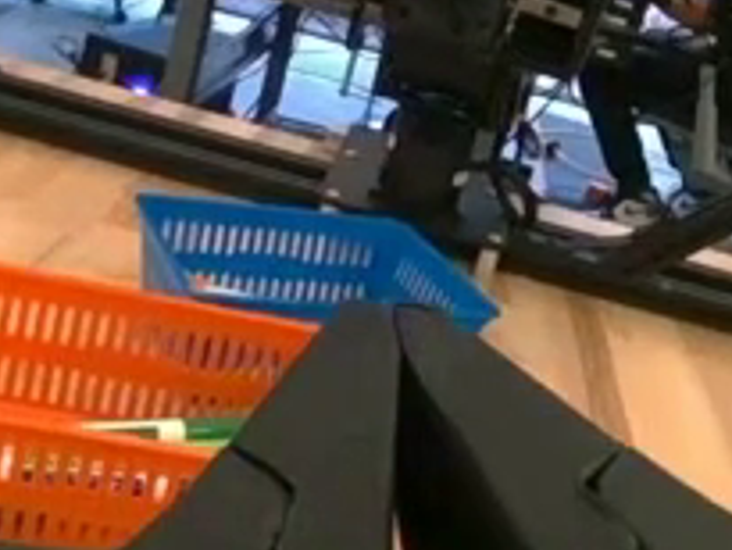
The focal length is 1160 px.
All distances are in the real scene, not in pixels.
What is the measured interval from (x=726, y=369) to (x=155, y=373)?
0.38 meters

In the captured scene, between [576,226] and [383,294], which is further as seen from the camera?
[576,226]

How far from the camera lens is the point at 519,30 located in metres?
0.59

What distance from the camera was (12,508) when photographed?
1.218 feet

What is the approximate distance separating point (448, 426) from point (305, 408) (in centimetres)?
1.0

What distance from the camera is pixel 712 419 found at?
636 millimetres

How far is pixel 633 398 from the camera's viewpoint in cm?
63.9

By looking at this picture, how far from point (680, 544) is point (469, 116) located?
0.68 metres

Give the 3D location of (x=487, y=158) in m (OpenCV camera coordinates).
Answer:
(0.077, -0.077, 0.756)

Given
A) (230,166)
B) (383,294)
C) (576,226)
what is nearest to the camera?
(383,294)

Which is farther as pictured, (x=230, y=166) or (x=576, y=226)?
(x=576, y=226)

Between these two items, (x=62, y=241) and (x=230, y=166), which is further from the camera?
(x=230, y=166)

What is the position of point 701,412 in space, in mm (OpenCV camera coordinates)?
(178, 72, 642)

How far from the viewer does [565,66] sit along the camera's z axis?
598mm

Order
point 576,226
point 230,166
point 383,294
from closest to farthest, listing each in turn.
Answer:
point 383,294 → point 230,166 → point 576,226

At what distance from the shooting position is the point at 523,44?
1.960 feet

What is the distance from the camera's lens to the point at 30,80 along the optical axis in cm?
84.1

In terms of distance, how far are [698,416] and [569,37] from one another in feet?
0.70

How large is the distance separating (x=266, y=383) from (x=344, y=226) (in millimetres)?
160

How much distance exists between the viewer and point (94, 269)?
1.994ft

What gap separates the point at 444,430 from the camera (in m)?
0.08

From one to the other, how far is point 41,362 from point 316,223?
19.1 centimetres

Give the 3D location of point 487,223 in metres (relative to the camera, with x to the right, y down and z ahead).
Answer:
(0.078, -0.036, 0.767)
